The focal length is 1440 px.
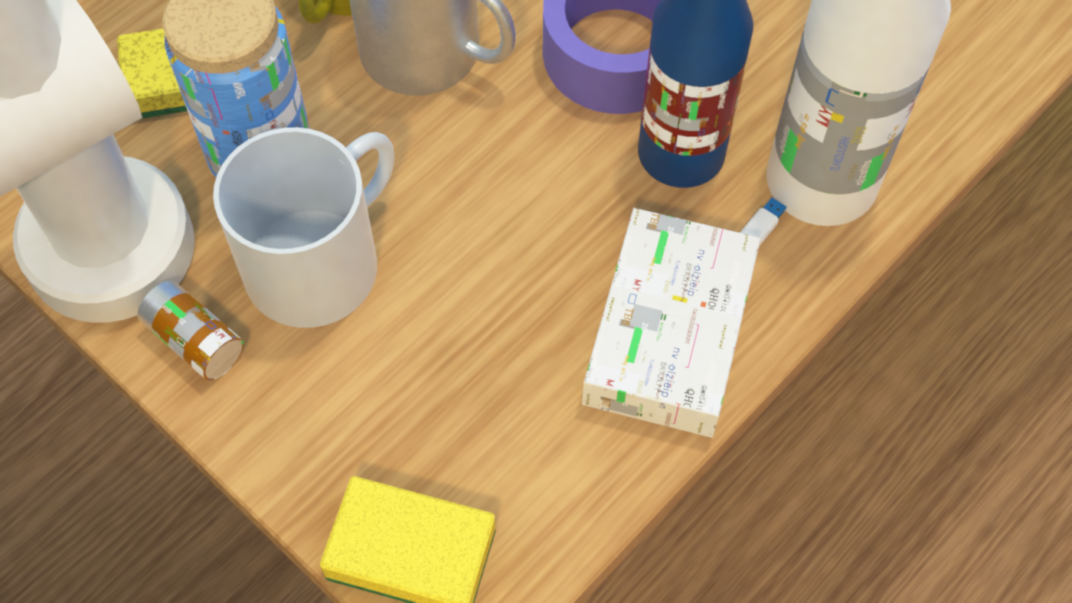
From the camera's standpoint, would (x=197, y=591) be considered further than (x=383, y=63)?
Yes

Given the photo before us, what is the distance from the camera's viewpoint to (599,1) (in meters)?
1.025

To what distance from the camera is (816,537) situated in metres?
1.839

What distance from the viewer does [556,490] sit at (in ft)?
2.854

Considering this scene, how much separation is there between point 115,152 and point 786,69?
0.462 meters

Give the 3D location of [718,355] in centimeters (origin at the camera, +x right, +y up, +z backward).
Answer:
(11.0, -3.3, -87.2)

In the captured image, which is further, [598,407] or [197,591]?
[197,591]

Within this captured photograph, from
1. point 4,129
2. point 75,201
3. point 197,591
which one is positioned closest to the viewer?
point 4,129

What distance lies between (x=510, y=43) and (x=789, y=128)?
0.632 ft

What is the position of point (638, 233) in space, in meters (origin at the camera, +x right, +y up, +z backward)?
(0.065, 0.043, -0.911)

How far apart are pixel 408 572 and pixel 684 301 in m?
0.235

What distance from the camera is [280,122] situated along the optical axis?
905 millimetres

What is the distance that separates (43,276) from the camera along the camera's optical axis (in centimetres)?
89.6

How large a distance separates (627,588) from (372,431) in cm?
98.7

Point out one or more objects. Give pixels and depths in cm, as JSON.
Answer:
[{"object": "battery", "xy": [190, 330], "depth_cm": 88.2}, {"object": "USB stick", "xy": [765, 220], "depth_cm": 94.5}]

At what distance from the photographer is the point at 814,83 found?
841 mm

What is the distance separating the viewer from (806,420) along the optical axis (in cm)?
191.3

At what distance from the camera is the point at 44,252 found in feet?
2.966
